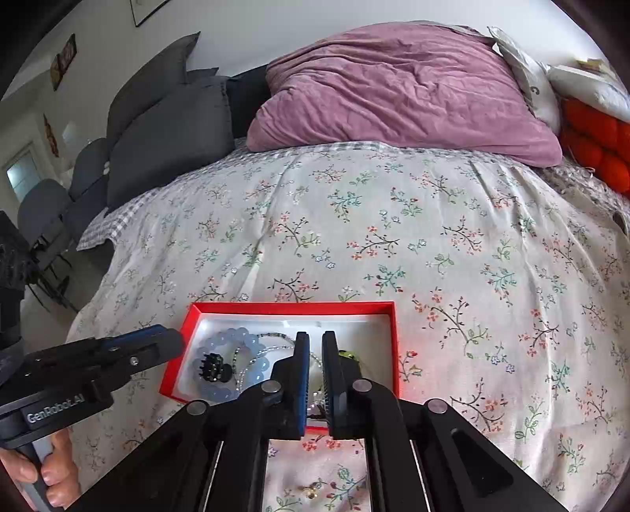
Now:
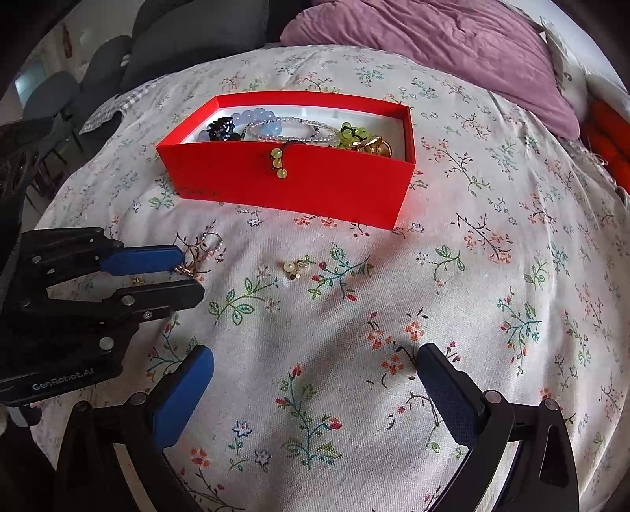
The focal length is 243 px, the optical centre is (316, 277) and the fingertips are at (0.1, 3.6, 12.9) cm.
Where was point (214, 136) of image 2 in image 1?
[207, 379]
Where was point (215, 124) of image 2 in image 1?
[206, 367]
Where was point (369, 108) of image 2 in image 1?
[352, 310]
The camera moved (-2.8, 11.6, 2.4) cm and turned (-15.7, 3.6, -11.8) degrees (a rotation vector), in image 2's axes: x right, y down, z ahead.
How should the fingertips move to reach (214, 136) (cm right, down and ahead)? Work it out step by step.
Same point in image 1: (207, 379)
Lens distortion: too large to triangulate
Depth ≈ 14.5 cm
Right of the camera ≈ -7.5 cm
Down from the camera ≈ -10.3 cm
Offset = (right, down, depth) - fingertips = (-7.5, -10.3, 14.5) - (0.1, 3.6, 12.9) = (-7.6, -13.9, 1.6) cm
Would closing now pinch that exact spot? no
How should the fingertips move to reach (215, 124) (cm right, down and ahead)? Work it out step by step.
Same point in image 1: (206, 367)
Lens distortion: too large to triangulate
Depth ≈ 14.4 cm
Right of the camera ≈ -7.5 cm
Down from the camera ≈ -11.4 cm
Offset = (right, down, depth) - fingertips = (-7.5, -11.4, 14.4) - (0.1, 3.6, 12.9) = (-7.6, -15.0, 1.5) cm
Would closing now pinch that exact spot? no
